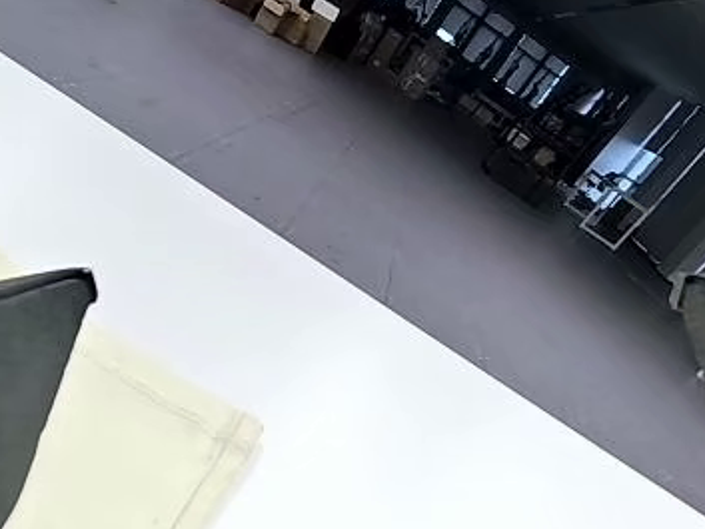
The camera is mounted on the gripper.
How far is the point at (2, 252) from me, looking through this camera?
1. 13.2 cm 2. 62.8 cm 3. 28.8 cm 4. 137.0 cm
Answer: 3. 28.8 cm
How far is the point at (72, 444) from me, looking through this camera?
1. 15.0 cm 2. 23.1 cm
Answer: 2. 23.1 cm
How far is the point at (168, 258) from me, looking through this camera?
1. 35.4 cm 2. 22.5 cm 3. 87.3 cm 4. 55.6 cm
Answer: 1. 35.4 cm
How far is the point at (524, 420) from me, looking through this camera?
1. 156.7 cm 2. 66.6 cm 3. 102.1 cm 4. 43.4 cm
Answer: 4. 43.4 cm
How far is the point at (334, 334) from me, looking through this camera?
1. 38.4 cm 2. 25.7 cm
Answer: 1. 38.4 cm
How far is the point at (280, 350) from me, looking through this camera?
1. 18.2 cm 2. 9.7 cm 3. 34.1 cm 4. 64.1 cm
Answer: 3. 34.1 cm
